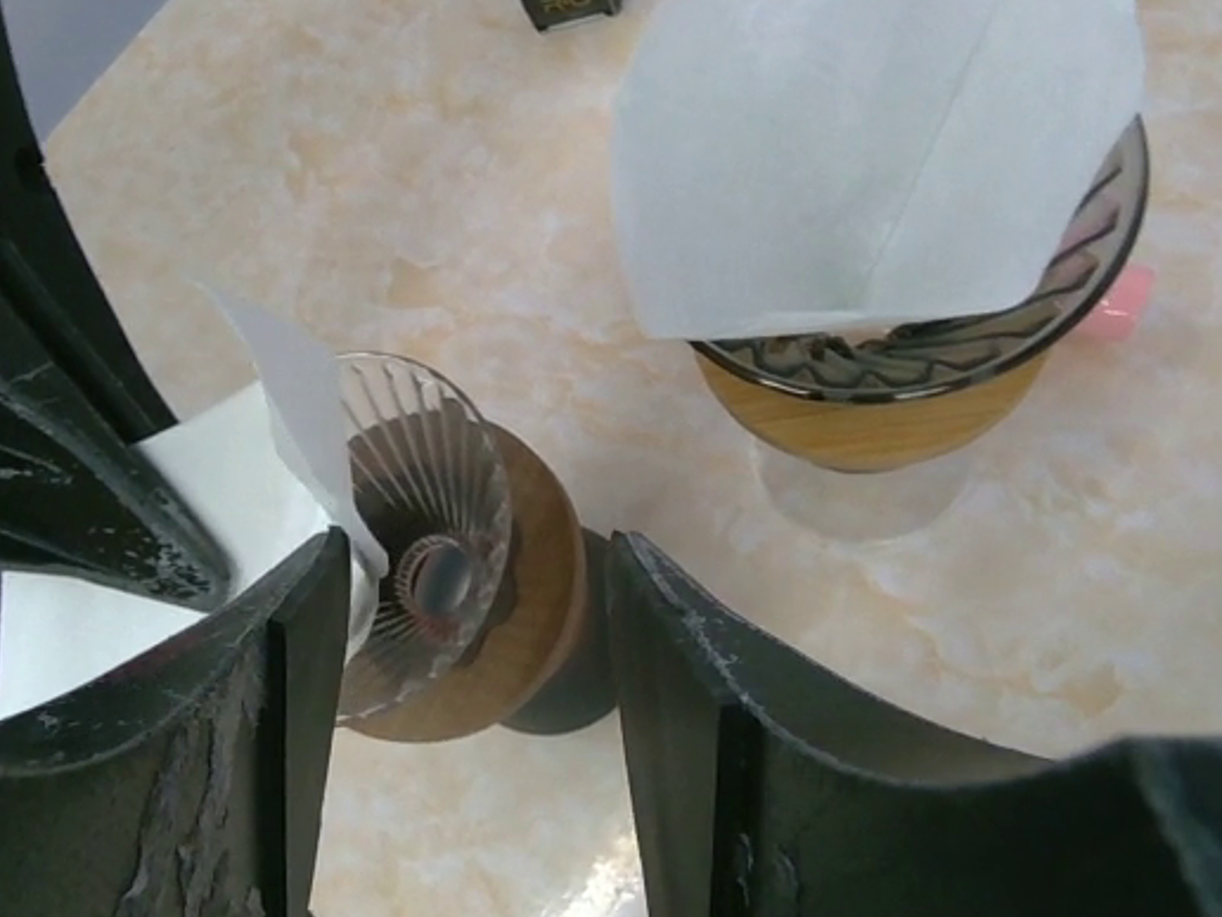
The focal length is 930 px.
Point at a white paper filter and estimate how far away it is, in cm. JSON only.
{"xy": [872, 110], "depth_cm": 22.6}
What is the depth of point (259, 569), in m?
0.165
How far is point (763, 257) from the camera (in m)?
0.183
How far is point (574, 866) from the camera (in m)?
0.371
